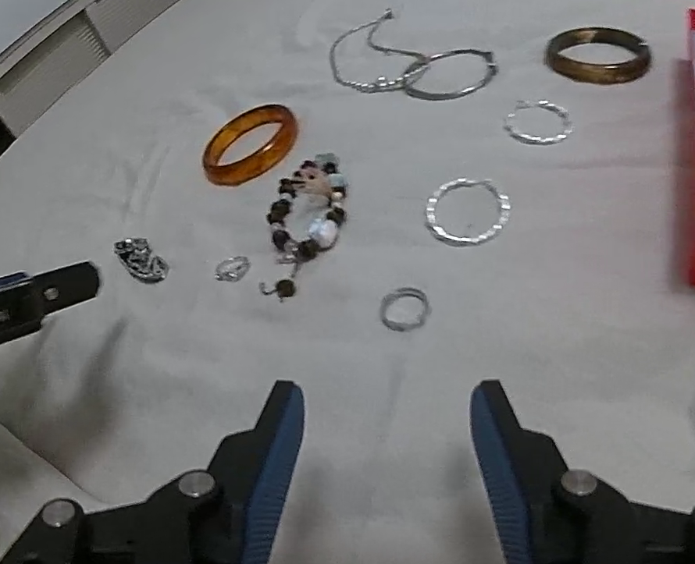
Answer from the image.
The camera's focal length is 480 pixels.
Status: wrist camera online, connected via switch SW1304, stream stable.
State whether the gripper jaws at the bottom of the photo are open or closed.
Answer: Open
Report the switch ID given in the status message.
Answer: SW1304
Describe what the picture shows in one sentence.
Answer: Several bangles, a beaded bracelet and other pieces of jewellery are spread out on a pale cloth in front of a robot gripper's open jaws.
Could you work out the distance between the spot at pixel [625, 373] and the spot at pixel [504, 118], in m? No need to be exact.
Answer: roughly 0.17 m
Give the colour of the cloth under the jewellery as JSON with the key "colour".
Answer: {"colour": "white"}
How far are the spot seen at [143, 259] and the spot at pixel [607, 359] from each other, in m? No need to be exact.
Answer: roughly 0.27 m
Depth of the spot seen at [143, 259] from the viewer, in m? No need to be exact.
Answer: roughly 0.29 m
